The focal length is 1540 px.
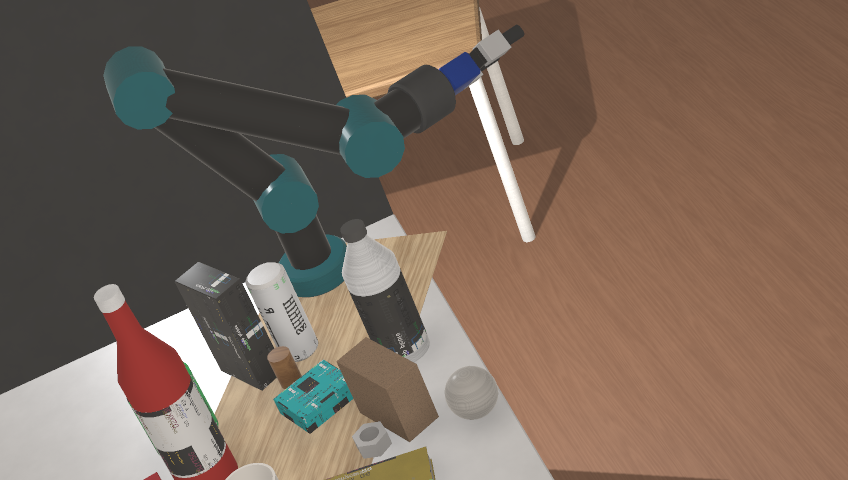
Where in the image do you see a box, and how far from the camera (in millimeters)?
(388, 388), 1777 millimeters

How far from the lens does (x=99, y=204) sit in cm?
222.2

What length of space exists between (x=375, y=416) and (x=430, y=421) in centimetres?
7.0

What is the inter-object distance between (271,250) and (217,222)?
10.1cm

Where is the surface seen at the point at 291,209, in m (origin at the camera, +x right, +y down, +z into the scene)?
(-0.176, -0.041, 2.045)

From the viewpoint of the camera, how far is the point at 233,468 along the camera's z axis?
6.140ft

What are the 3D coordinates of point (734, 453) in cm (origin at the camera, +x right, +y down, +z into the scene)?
(51.9, 35.7, 256.9)

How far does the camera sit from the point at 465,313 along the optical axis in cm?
309.4

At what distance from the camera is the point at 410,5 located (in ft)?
10.533

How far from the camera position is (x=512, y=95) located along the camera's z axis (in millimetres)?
3707

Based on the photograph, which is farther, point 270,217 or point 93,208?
point 93,208

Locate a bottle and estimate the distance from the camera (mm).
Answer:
(165, 397), 1768 mm

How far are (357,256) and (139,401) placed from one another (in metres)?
0.311

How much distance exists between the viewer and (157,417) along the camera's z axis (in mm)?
1781

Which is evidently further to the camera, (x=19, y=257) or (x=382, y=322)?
(x=19, y=257)

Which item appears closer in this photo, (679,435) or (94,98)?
(94,98)

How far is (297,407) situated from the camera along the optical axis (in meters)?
1.898

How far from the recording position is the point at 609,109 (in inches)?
138.72

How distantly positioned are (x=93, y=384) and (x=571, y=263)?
1256 millimetres
